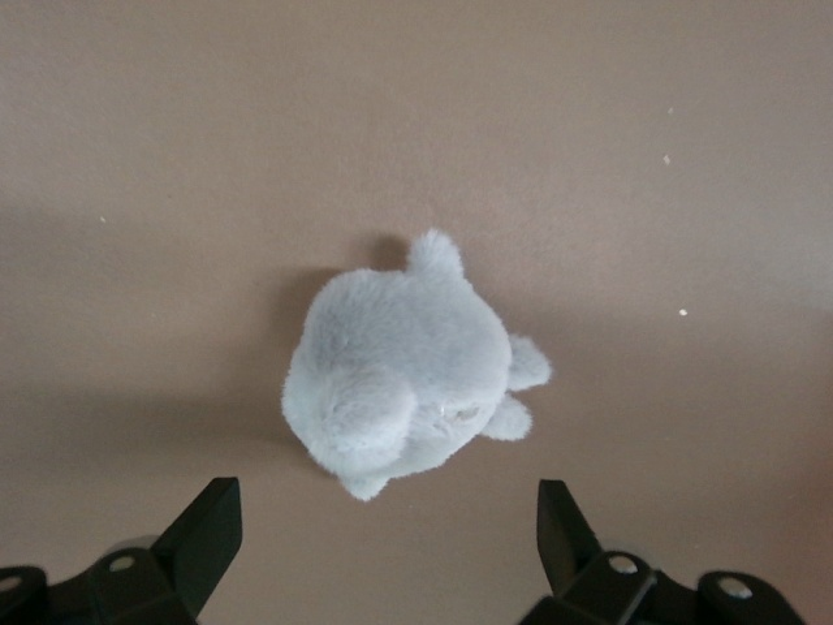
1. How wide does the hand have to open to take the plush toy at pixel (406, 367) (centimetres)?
Roughly 8.9 cm
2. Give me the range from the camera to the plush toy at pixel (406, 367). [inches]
Roughly 6.8 in
